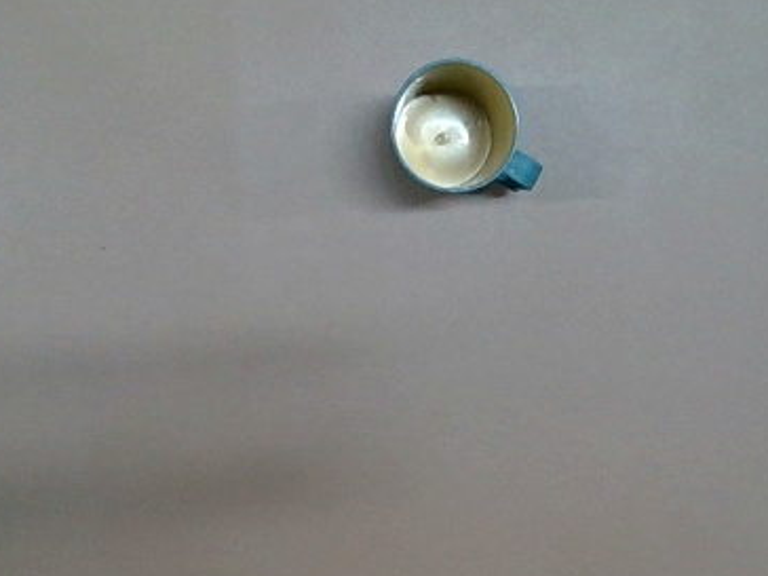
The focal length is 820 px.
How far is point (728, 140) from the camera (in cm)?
60.5
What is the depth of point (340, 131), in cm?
60.5
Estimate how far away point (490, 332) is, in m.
0.638
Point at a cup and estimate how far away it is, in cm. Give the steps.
Pixel: (452, 123)
Opposite edges: (460, 59), (468, 190)
Size in pixels = √((468 − 460)² + (190 − 59)²) = 131 px
True size ≈ 9.5 cm
Distance from the camera = focal length × true size / size in pixels = 820 × 9.5 / 131 = 59.5 cm
